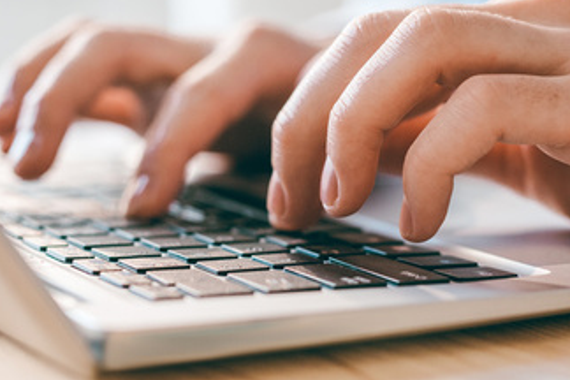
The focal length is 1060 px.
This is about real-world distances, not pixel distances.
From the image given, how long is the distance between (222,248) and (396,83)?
3.7 inches

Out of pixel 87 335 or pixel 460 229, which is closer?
pixel 87 335

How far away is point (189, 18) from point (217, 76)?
6.06ft

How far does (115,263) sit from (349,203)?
107 mm

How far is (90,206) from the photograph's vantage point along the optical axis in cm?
56

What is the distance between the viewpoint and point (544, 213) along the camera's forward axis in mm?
547

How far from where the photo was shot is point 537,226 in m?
0.51

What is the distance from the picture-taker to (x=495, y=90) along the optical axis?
0.41 m

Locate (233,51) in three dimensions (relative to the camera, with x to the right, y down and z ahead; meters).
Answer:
(-0.03, -0.08, 0.64)

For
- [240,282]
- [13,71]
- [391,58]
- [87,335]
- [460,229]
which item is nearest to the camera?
[87,335]

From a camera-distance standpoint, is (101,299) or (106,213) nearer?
(101,299)

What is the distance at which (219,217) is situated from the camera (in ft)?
1.71

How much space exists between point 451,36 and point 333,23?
0.59 m

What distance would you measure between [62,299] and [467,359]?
5.0 inches

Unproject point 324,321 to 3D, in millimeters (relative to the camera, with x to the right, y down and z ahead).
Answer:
(12, 39, 317)

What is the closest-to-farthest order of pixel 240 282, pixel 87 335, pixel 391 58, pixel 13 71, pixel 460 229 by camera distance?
pixel 87 335
pixel 240 282
pixel 391 58
pixel 460 229
pixel 13 71

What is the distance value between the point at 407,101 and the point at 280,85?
0.25 metres

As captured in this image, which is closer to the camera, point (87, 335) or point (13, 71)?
point (87, 335)

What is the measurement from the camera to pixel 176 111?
0.58 metres

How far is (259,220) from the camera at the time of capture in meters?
0.51

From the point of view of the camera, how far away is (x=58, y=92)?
67 centimetres

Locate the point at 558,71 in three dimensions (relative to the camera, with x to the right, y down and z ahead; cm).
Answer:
(11, -5, 43)

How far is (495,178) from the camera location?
550mm
